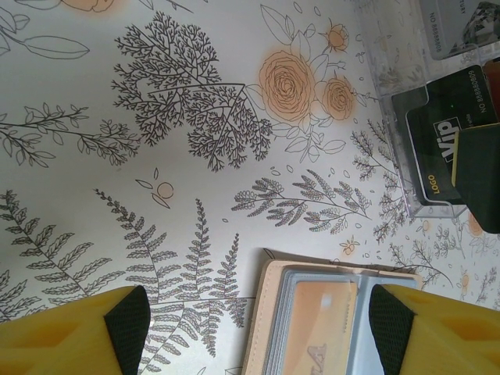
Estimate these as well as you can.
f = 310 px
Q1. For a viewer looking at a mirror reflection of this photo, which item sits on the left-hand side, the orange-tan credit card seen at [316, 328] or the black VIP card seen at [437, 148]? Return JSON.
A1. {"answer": "the black VIP card"}

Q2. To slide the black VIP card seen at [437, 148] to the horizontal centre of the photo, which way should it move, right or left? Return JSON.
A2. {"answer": "left"}

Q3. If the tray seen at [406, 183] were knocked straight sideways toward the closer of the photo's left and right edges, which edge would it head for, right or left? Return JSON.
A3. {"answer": "right"}

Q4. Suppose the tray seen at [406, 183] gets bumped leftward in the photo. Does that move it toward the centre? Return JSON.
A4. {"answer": "yes"}

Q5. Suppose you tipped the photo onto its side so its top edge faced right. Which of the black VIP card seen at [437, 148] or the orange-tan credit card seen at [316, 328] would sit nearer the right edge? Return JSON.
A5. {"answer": "the black VIP card"}

